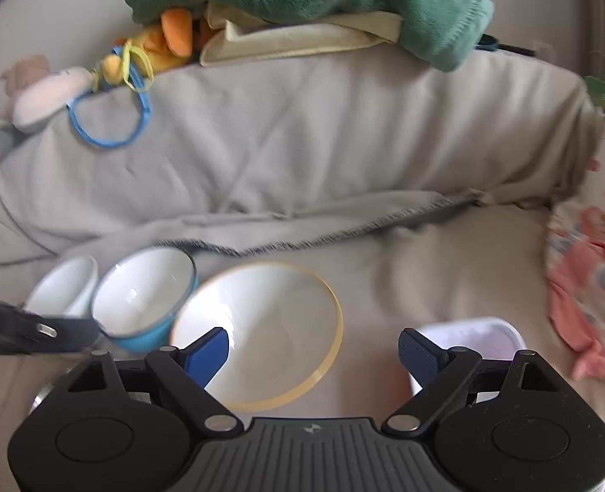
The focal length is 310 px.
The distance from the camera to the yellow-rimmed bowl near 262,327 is 32.4 centimetres.
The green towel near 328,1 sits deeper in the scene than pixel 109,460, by 27.0 centimetres.
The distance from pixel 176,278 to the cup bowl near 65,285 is 21.0 centimetres.
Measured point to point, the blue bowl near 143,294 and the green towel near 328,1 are 44.5 centimetres apart.
